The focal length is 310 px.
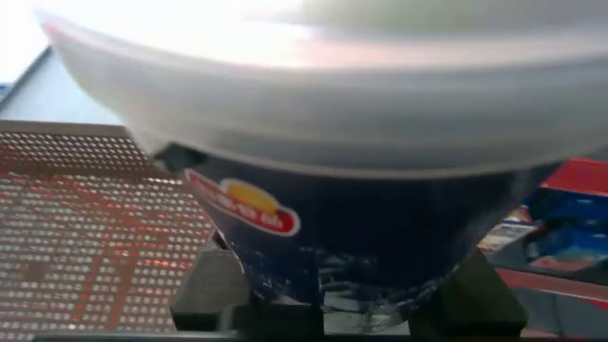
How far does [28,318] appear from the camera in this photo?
1.210 ft

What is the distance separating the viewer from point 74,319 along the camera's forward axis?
372 millimetres

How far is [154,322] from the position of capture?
1.241 ft
